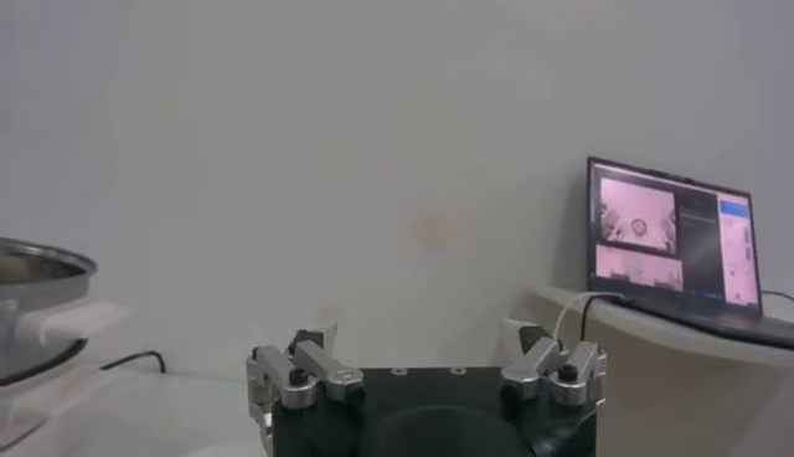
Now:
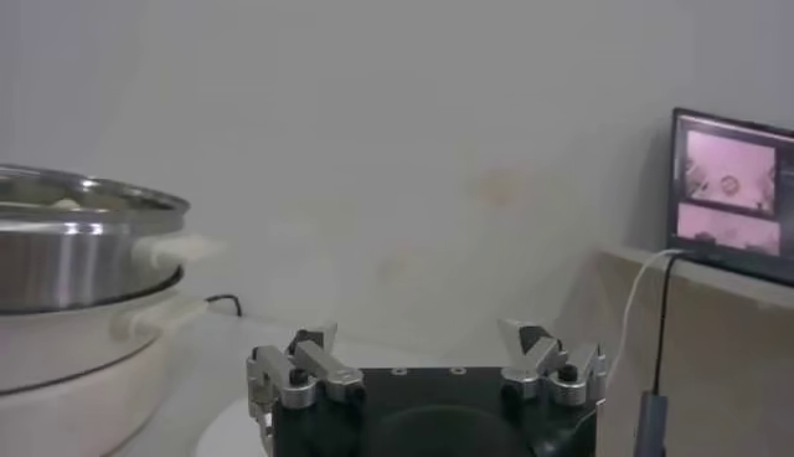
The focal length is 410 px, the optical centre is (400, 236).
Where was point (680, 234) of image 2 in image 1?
[598, 273]
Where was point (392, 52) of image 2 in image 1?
[324, 102]
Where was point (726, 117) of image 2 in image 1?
[632, 165]
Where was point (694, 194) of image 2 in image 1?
[609, 236]
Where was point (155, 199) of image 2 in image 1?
[58, 258]
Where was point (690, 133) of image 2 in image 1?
[602, 180]
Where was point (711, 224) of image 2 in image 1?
[624, 263]
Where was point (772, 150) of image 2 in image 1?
[671, 195]
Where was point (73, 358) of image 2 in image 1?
out of view
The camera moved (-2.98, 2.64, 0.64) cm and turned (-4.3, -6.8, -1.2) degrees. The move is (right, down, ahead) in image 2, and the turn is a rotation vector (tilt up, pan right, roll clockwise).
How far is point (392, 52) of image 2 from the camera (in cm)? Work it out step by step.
In image 1: (324, 102)
Lens distortion: small
Without the rotation = (324, 102) rotated by (4.3, 6.8, 1.2) degrees = (375, 68)
Disparity in x = 375 − 392 = -17 px
Pixels from centre = 375 − 400 = -25 px
Depth = (focal length × move right − pixels from centre × move ahead) / disparity = (410 × (-2.98) − (-25) × 0.64) / (-17) = (-1221.8 − (-16)) / (-17) = -1205.8 / (-17) = 70.9 cm
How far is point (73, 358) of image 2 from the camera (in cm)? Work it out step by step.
In image 1: out of view, so can't triangulate
Estimated depth ≈ 30.3 cm
